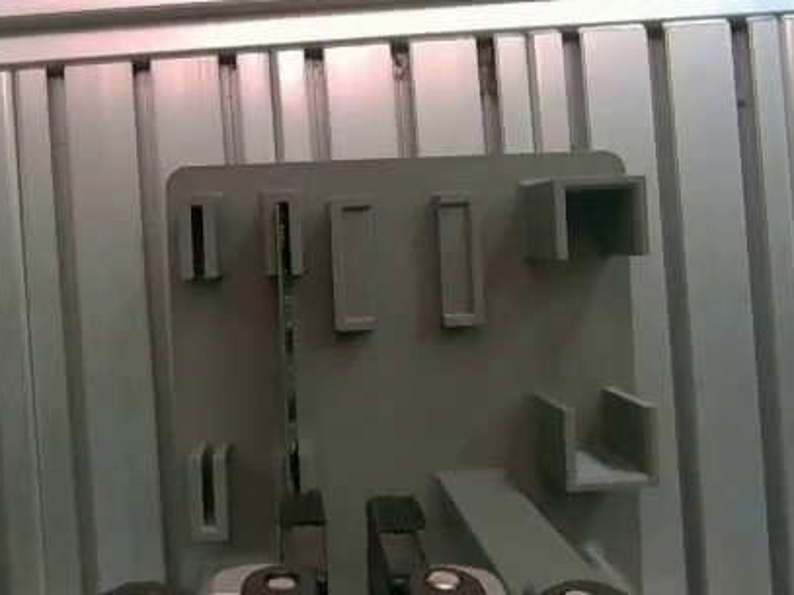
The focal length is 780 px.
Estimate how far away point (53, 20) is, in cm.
35.7
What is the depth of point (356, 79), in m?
0.356
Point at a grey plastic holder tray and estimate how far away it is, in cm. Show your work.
Position in the image: (463, 283)
Edge pixels: (163, 409), (633, 391)
Size in the image = √((633 - 163)² + (409 - 391)²) = 470 px
Physical size ≈ 21.2 cm
Distance = focal length · physical size / size in the image = 780 · 21.2 / 470 = 35.2 cm
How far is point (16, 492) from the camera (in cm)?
35.2
